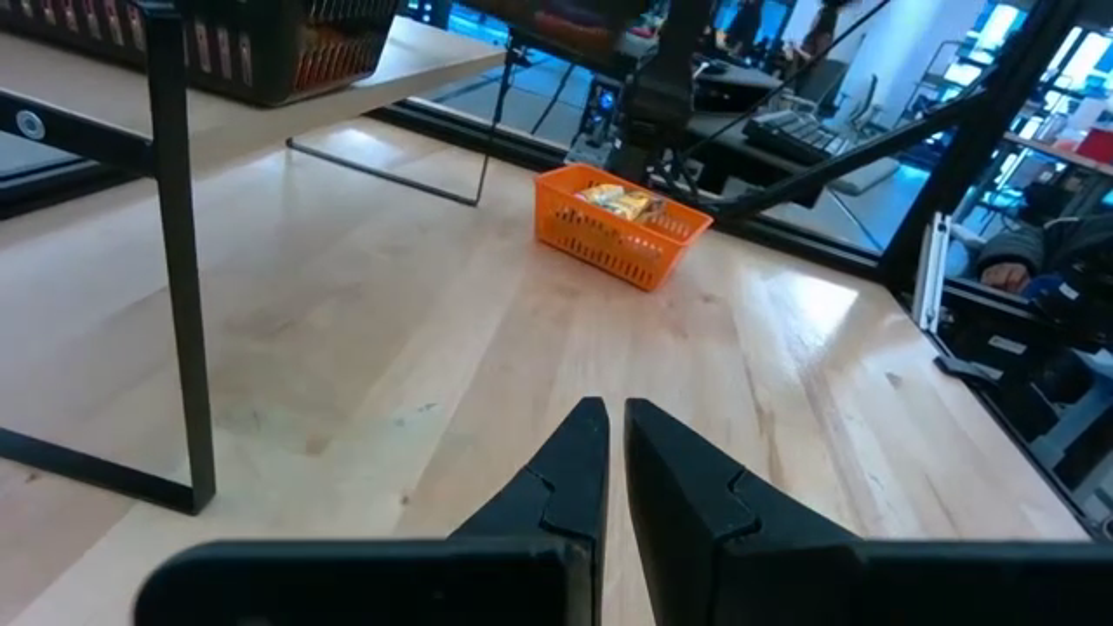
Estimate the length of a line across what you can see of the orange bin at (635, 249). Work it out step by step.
Real size ≈ 14.5 cm
Edge pixels: (536, 193), (682, 255)
Apparent size = √((682 − 536)² + (255 − 193)²) = 159 px
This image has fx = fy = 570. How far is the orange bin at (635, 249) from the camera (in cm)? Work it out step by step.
Distance = focal length × real size ÷ apparent size = 570 × 14.5 ÷ 159 = 52.0 cm
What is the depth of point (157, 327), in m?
0.31
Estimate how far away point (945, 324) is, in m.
0.73
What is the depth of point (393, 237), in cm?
47.9
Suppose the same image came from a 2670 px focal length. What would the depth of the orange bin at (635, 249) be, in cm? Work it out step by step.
Distance = focal length × real size ÷ apparent size = 2670 × 14.5 ÷ 159 = 243.5 cm
